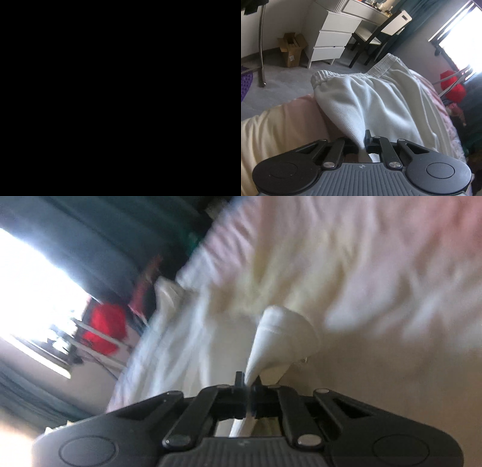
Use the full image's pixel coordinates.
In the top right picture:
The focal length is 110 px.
Work out how far pixel [355, 8] is from the camera's viewpoint. Report lengths in millimeters.
=> 669
Is it pixel [359, 10] or pixel [376, 18] that's farther from the camera?
=> pixel [376, 18]
Tell me how far into the scene the cardboard box seen at [291, 50] sits, measured from the camera. Report lengths in millimeters.
=> 780
How far apart, point to point, are the cardboard box seen at [291, 50] and pixel [376, 18]? Report lengths in millimeters.
=> 874
I want to know how far pixel [299, 138] is from the camera. Report lengths in millimeters.
=> 153
how far past pixel [449, 71] is pixel [407, 33], depth-wise
Report lengths in millimeters.
=> 356
